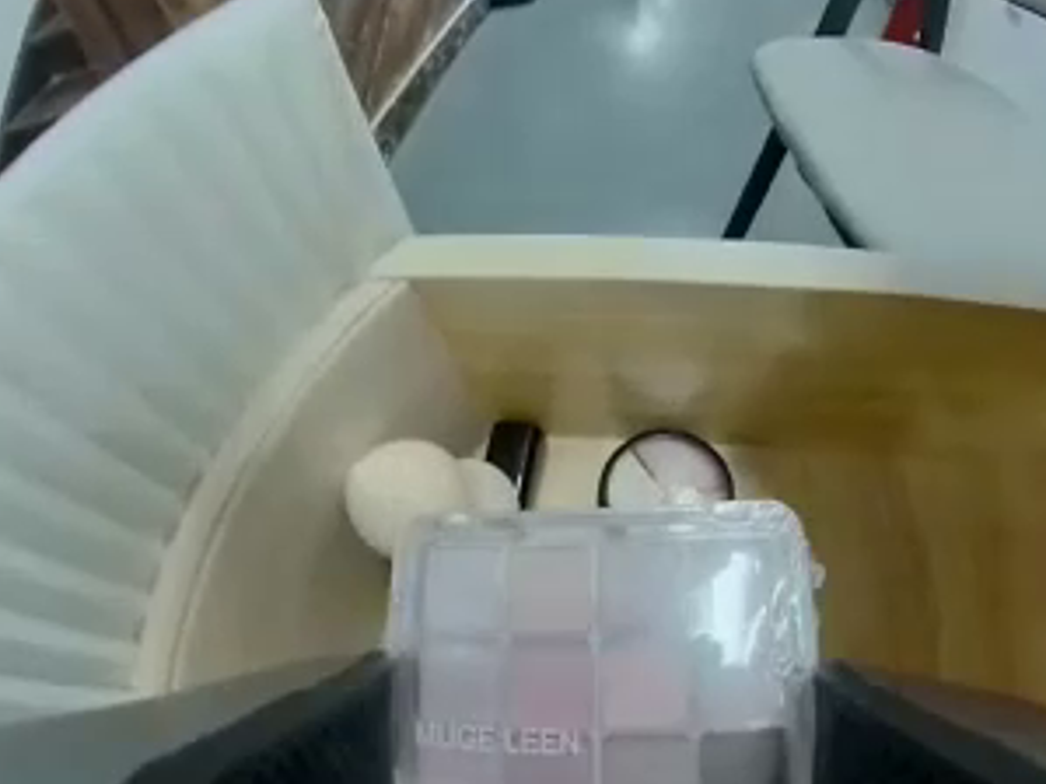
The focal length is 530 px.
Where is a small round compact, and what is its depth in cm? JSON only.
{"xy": [652, 470], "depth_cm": 19.5}
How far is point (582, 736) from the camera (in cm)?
8.2
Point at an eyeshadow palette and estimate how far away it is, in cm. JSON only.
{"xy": [599, 677], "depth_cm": 8.5}
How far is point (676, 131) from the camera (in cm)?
116.4
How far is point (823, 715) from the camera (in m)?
0.077
